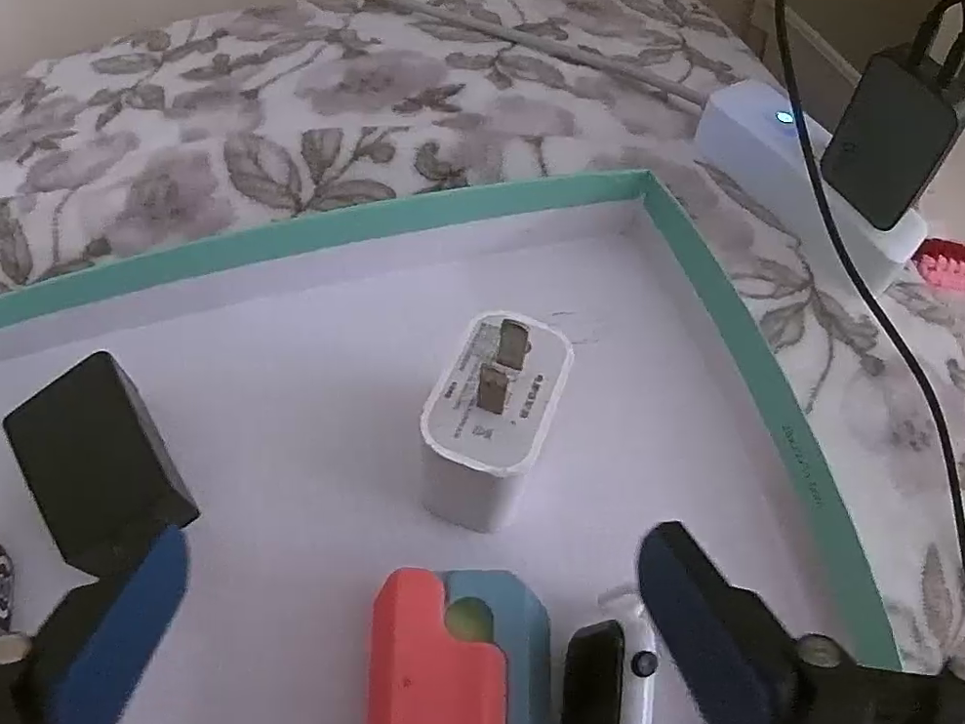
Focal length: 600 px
> To grasp the white charger seen at (x=485, y=418), what opening width is needed? Tell me briefly.
That'd be about 0.027 m.
> Given the white watch seen at (x=616, y=660) and the black plug seen at (x=875, y=127), return the one closer to the camera. Tell me briefly.
Pretty sure it's the white watch.
> Work out how far the white charger seen at (x=485, y=418) is from the camera's viewpoint. Tell me briefly.
I'd estimate 0.129 m.
